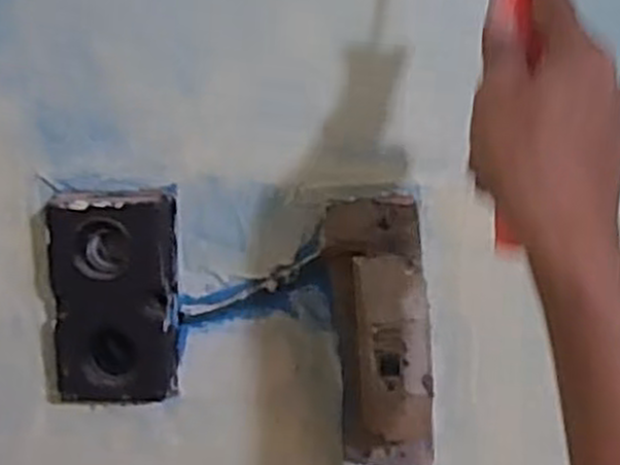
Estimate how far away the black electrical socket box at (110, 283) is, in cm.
55.1
